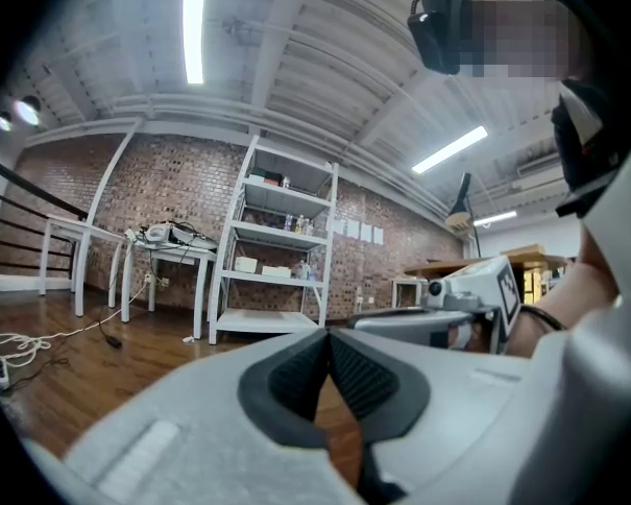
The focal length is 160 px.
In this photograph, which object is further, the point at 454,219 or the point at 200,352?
the point at 200,352

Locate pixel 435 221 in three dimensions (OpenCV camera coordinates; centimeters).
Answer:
(308.7, -79.8, 343.9)

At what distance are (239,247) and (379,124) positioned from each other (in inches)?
92.12

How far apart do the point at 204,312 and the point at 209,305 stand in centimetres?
12.2

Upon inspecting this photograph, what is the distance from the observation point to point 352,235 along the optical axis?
231.8 cm

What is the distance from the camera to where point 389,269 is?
2543 mm

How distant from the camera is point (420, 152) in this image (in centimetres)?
214.8

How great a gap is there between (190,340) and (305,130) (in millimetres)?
2741

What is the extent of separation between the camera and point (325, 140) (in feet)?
6.710

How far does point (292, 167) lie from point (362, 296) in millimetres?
1985

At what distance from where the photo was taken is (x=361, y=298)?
2.234 m

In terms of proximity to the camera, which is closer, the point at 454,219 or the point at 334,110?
the point at 454,219

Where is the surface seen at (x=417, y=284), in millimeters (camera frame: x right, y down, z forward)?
(1501, 469, 2051)

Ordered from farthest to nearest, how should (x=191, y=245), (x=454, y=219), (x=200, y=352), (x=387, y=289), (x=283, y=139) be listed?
(x=387, y=289), (x=283, y=139), (x=191, y=245), (x=200, y=352), (x=454, y=219)

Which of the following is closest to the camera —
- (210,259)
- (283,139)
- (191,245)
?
(191,245)

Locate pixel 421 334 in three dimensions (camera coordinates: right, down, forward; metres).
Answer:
(0.079, 0.061, 0.096)

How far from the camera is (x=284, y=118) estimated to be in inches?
63.62

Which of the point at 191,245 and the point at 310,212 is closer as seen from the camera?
the point at 191,245

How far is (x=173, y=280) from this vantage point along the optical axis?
4.441ft

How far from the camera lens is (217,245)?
1.308m

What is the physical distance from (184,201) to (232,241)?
81.0cm

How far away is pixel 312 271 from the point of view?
4.913 ft

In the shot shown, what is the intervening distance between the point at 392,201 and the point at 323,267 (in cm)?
197.8
